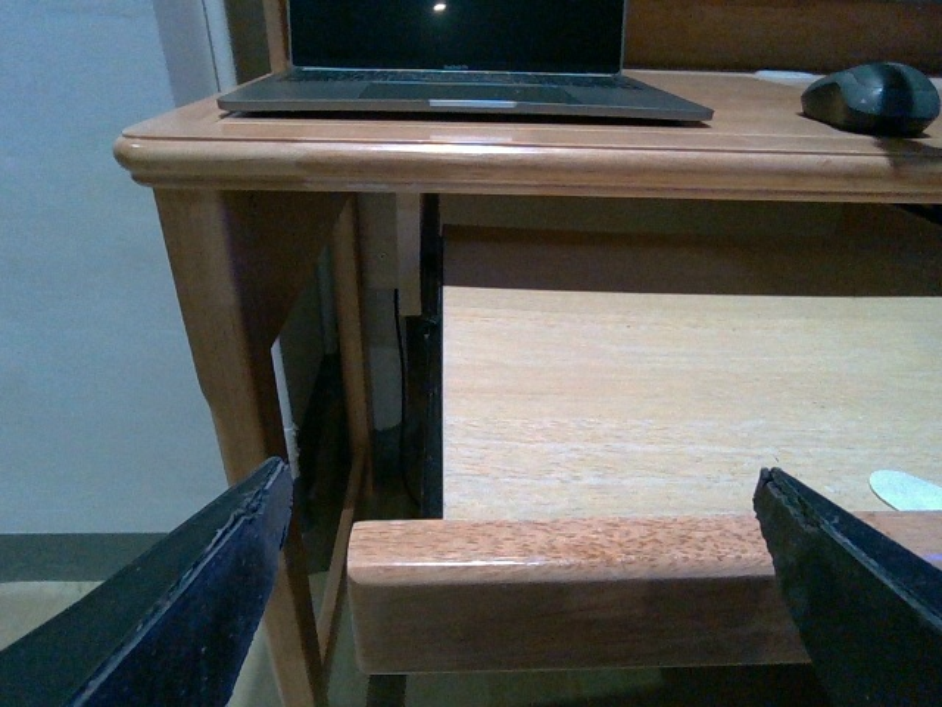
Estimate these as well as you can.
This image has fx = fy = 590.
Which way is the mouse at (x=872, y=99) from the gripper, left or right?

right

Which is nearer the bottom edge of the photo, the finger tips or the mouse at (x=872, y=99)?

the finger tips

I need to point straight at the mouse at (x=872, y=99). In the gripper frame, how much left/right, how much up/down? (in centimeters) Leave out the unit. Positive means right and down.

24.0, -3.0

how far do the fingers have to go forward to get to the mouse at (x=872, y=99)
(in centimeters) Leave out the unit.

31.4

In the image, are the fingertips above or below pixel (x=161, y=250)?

below

